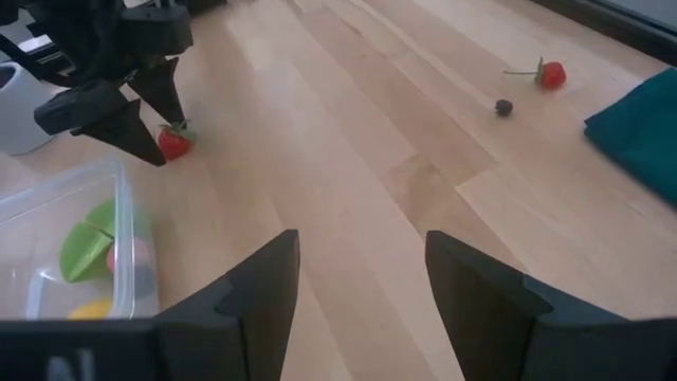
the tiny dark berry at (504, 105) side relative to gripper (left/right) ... right
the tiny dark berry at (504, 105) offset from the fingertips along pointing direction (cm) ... 22.9
